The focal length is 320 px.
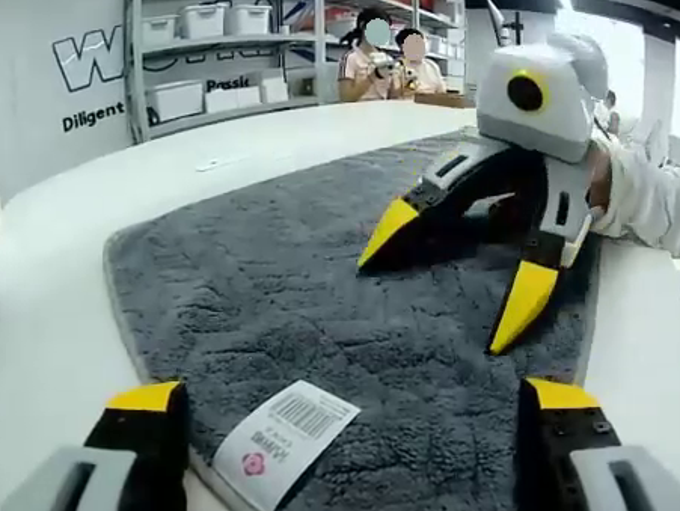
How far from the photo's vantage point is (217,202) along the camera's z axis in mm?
297

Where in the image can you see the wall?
(42, 67)

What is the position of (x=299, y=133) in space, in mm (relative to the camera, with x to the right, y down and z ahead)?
(-86, -253, 626)

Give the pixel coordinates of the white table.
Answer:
(27, 293)

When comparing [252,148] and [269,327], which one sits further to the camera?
[252,148]

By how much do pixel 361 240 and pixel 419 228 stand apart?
0.151 feet

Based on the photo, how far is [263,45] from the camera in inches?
99.07

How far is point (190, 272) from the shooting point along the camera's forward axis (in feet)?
0.63

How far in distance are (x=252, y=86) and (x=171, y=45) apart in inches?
42.51

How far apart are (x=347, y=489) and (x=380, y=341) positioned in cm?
7.0

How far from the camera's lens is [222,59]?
232.2 centimetres

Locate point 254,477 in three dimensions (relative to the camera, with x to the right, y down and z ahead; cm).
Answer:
(-2.9, 7.3, 8.4)

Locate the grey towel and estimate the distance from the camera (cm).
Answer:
[314,293], 17.2 cm

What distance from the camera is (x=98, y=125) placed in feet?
5.87

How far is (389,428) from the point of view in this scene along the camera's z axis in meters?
0.10

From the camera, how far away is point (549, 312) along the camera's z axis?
0.14 metres

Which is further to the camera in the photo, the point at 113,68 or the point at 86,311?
the point at 113,68

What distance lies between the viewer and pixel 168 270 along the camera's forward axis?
0.641 ft

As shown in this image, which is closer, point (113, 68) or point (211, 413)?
point (211, 413)

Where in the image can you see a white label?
[285, 445]

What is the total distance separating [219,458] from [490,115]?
0.23m
